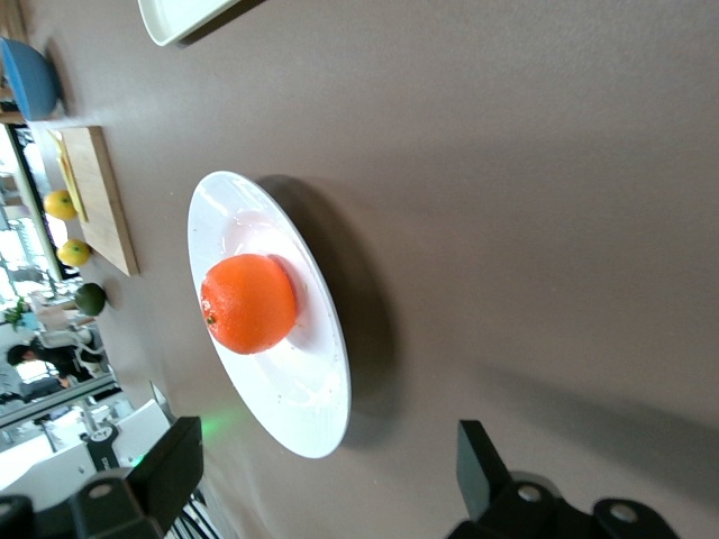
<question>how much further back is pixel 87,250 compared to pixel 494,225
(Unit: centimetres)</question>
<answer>About 84cm.</answer>
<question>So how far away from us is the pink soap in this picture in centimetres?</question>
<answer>I'd need a view that shows the pink soap, and this one doesn't.</answer>
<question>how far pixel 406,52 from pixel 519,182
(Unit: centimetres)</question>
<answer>I'd say 8cm.</answer>
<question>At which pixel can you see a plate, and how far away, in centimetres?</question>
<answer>275,383, 38cm</answer>
